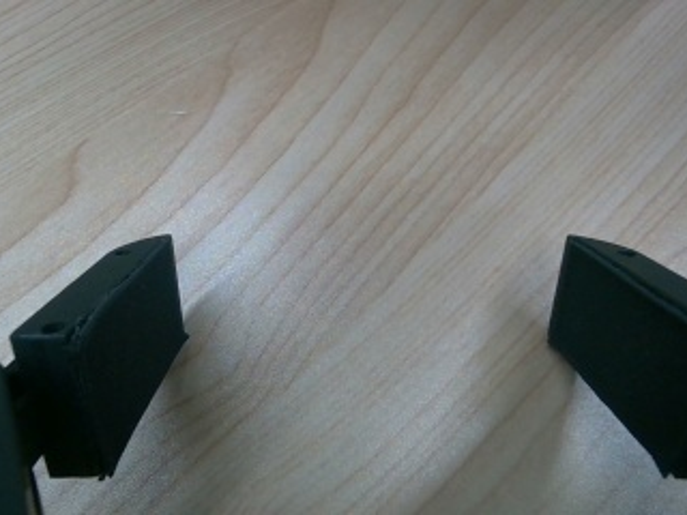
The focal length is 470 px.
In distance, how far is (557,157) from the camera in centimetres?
12.5

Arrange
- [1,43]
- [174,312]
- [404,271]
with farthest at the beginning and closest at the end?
[1,43] > [404,271] > [174,312]

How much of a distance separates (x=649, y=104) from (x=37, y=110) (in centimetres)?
17.4

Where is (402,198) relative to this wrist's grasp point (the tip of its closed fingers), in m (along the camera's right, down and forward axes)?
(0.009, -0.022, 0.005)

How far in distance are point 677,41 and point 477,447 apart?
140 millimetres

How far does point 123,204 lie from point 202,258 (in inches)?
1.04

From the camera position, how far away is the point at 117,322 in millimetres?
67

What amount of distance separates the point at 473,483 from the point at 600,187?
0.08 metres

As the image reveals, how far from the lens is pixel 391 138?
0.415 feet

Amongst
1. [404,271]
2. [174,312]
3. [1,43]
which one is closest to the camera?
[174,312]

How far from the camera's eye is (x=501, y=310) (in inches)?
4.18

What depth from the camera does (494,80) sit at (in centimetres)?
13.7

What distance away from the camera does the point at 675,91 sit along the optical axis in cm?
13.8

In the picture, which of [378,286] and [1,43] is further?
[1,43]

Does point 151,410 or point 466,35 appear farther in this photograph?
point 466,35

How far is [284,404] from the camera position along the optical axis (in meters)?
0.10

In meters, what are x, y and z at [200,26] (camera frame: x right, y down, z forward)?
(-0.045, -0.072, 0.144)

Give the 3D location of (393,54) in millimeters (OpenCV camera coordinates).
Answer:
(15, -61, 140)

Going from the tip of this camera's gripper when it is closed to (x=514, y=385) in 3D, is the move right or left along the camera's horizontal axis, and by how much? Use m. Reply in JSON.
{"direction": "right", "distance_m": 0.030}

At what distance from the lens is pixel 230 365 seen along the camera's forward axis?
3.89 inches

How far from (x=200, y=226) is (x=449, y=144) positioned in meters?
0.07

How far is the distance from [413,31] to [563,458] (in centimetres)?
12.4

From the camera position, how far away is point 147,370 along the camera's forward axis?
76 millimetres

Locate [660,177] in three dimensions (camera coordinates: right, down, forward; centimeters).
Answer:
(8.3, -2.1, 12.4)

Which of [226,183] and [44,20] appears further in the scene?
[44,20]

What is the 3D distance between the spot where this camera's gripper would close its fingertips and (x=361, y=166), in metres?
0.03

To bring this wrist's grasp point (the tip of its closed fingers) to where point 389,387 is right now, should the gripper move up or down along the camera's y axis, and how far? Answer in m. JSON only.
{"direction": "down", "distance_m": 0.020}
